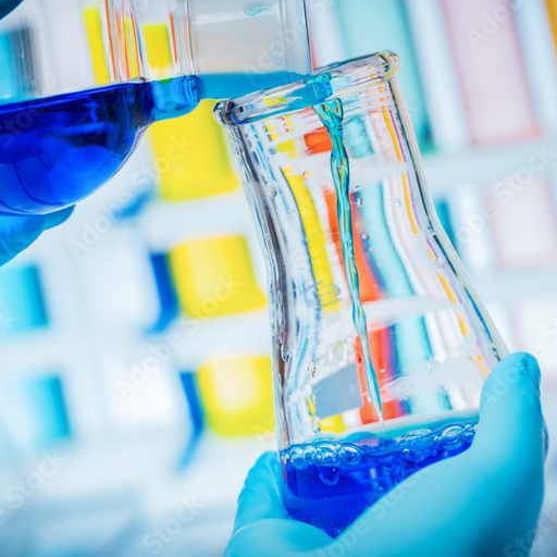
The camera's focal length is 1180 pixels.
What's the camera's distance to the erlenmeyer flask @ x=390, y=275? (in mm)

~355 millimeters

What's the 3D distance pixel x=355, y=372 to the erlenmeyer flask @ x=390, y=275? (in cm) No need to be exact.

~3 centimeters

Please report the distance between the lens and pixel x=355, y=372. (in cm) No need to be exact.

~35 centimeters

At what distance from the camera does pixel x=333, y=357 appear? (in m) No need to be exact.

~0.36 meters

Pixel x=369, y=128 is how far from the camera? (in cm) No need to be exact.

~35 centimeters

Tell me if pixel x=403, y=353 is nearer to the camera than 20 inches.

Yes

